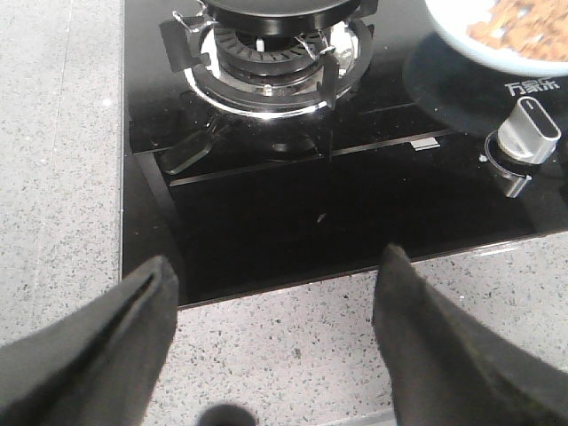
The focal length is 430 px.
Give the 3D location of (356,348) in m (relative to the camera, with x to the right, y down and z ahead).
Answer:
(0.044, 0.096, 0.270)

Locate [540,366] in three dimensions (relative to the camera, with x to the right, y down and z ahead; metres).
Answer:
(0.041, 0.027, 0.069)

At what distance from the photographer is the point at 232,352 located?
27.2 centimetres

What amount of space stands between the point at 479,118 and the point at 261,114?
0.186 metres

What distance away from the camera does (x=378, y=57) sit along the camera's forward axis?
0.425 meters

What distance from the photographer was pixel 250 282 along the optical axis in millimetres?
296

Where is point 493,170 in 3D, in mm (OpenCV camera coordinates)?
(163, -17, 341)

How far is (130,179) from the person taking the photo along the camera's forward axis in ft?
1.156

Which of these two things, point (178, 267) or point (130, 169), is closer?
point (178, 267)

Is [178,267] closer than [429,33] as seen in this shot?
Yes

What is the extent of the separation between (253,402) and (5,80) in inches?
15.38

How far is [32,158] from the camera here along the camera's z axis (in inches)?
14.70

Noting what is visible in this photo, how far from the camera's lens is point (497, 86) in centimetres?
39.3

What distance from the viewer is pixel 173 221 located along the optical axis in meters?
0.327

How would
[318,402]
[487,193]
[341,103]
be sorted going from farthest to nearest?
[341,103] → [487,193] → [318,402]

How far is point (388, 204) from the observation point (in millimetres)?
327

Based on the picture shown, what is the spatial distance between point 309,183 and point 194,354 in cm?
14.9

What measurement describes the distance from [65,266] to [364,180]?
0.752 feet

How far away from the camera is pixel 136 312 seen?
0.087m

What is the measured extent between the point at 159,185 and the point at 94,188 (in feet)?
0.175

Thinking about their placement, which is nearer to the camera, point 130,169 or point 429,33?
point 130,169

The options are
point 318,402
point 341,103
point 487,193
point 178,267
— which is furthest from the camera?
point 341,103

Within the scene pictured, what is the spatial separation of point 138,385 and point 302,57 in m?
0.330
